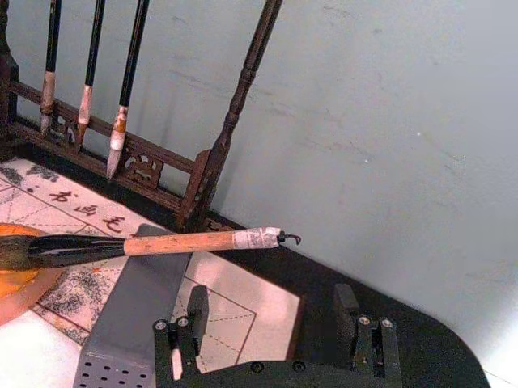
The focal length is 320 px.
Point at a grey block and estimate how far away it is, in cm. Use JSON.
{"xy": [117, 353], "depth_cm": 17.3}
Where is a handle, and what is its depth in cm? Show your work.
Location: (260, 238)
Edge pixels: (123, 247), (278, 237)
Size in pixels = sqrt((278 - 123)^2 + (247 - 237)^2) = 155 px
True size ≈ 11.2 cm
Depth = focal length * true size / size in pixels = 320 * 11.2 / 155 = 23.1 cm
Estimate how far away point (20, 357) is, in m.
0.213
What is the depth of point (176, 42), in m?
0.396
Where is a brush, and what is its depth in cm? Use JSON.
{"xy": [117, 137], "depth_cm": 30.7}
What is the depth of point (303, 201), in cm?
42.4
